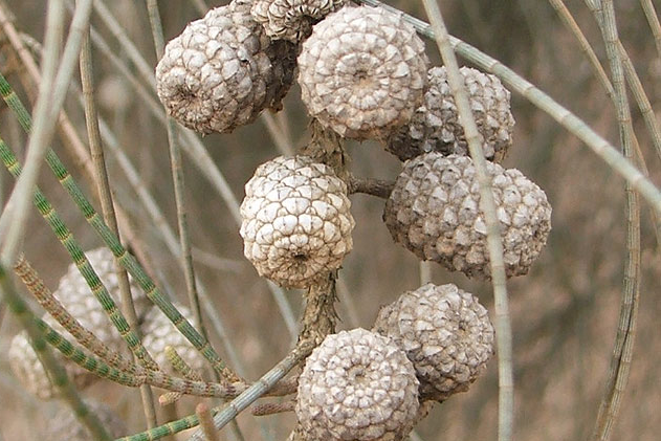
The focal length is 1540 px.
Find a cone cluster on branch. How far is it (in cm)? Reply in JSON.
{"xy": [313, 193], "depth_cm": 19.7}
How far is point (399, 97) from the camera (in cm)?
19.1
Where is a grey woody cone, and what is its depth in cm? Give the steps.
Location: (459, 216)
Opposite edges: (388, 199), (547, 233)
Apparent span = √((547 - 388)² + (233 - 199)²) = 163 px
Actual span ≈ 2.2 cm
Depth = focal length · actual span / apparent span = 1540 · 2.2 / 163 = 20.8 cm
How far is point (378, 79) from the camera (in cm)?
19.0
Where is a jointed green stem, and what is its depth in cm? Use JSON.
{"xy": [42, 207], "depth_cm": 19.5}
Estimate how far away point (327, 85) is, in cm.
19.1
